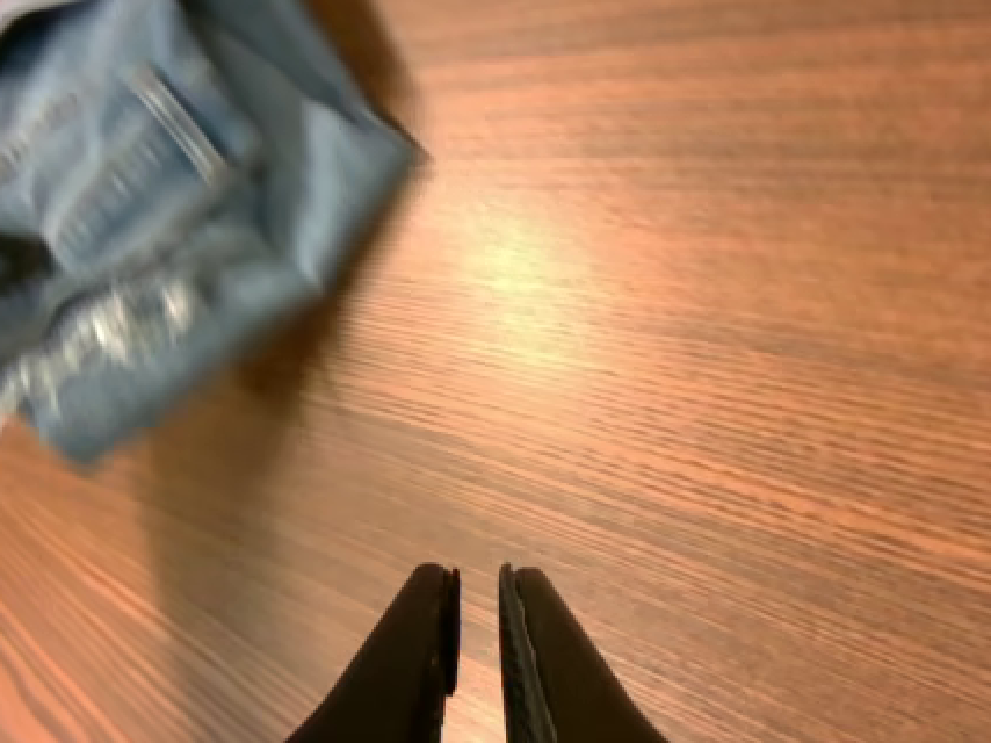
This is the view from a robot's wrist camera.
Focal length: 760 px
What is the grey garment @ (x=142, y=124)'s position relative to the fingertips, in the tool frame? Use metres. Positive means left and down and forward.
0.14, -0.02, 0.25
